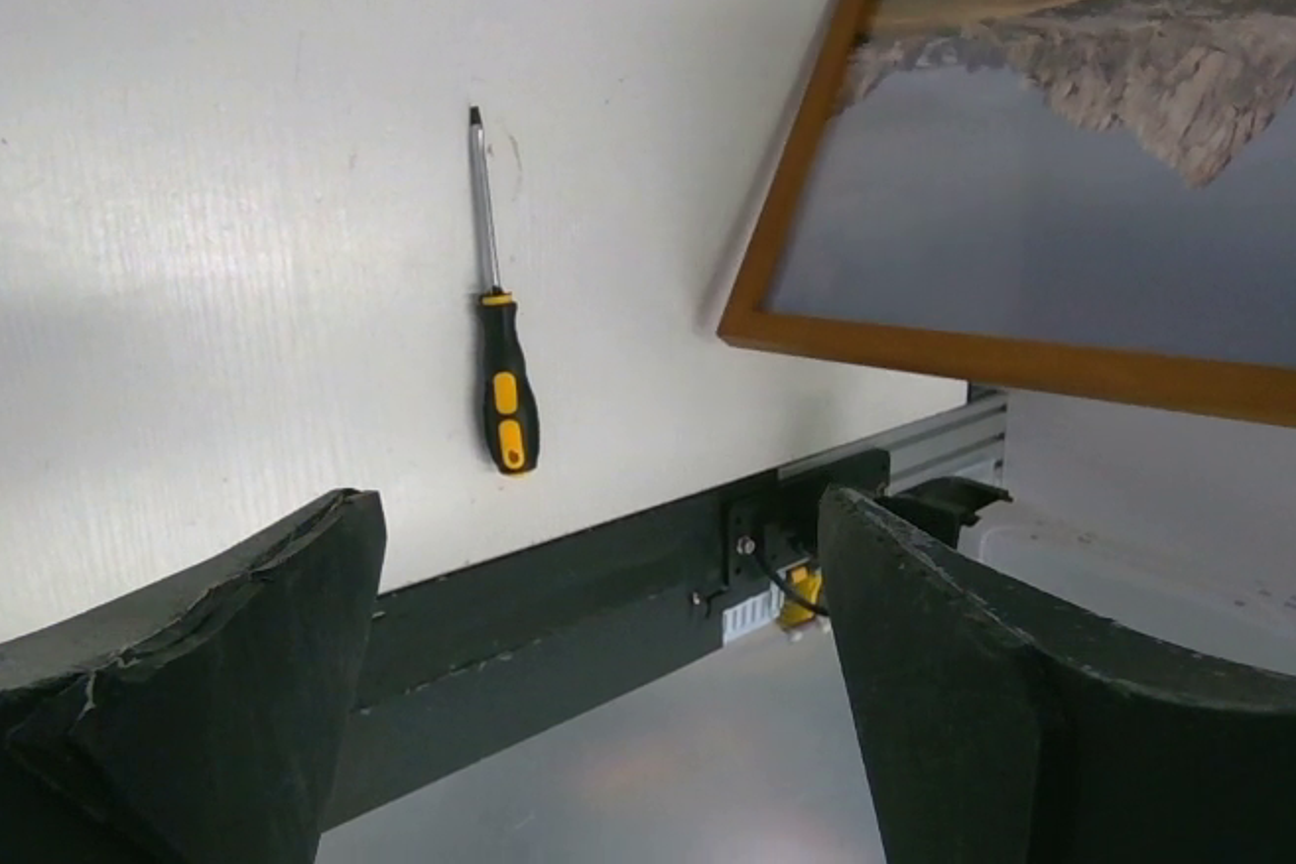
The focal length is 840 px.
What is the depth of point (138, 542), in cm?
39.3
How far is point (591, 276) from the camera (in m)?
0.521
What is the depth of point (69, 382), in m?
0.365
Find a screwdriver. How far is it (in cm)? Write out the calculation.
Position in the image: (505, 384)
Edge pixels: (468, 129), (518, 474)
Span in pixels = √((518 - 468)² + (474 - 129)²) = 349 px
True span ≈ 19.5 cm
Depth = focal length · true span / span in pixels = 840 · 19.5 / 349 = 46.9 cm
